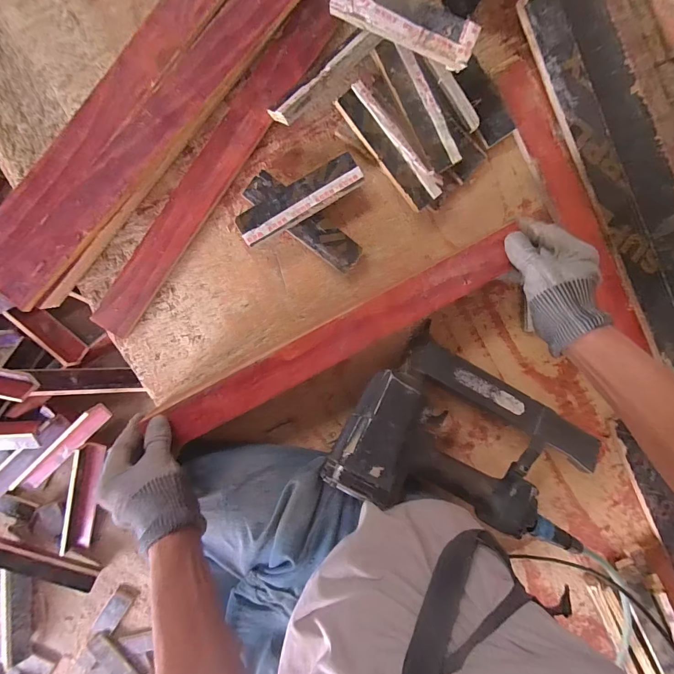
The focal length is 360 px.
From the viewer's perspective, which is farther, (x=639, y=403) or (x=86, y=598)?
(x=86, y=598)

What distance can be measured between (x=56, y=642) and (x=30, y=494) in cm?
50.5

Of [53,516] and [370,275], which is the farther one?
[53,516]

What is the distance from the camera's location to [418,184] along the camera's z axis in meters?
0.45

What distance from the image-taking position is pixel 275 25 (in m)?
0.40

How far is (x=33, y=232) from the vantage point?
0.42 m

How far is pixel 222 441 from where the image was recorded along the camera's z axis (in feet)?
1.60

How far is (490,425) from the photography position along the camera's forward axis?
521mm

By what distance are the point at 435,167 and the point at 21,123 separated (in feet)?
1.67

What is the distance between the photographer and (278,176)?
46.3 centimetres

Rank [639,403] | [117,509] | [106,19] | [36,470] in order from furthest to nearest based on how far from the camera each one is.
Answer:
[36,470]
[106,19]
[117,509]
[639,403]

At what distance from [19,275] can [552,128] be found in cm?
67.5

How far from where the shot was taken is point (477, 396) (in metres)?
0.48

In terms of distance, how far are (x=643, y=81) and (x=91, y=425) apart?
1365 millimetres

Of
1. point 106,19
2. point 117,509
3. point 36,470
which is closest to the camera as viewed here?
point 117,509

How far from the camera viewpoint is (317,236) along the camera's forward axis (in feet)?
1.51

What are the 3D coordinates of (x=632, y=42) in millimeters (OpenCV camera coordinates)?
(374, -373, 460)

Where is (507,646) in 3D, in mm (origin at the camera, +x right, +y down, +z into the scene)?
(138, 251, 295)

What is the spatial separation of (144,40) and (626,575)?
93.8cm

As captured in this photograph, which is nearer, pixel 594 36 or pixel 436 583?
pixel 436 583

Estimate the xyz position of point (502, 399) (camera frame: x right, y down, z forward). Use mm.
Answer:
(217, 82, 476)

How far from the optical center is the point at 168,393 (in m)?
0.50

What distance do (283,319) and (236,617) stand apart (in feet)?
1.21
